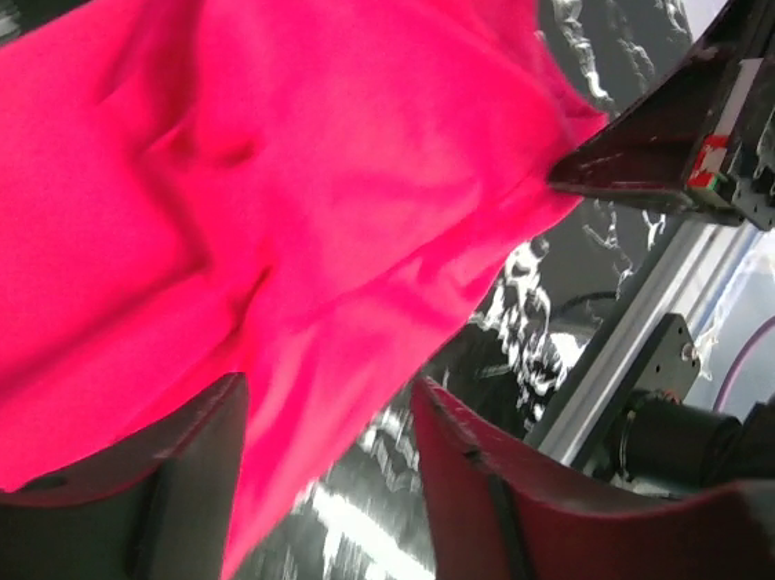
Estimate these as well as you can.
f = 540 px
> How far forward until the jaws are level with the pink cloth near x=251, y=193 in inches?
About 3.6 in.
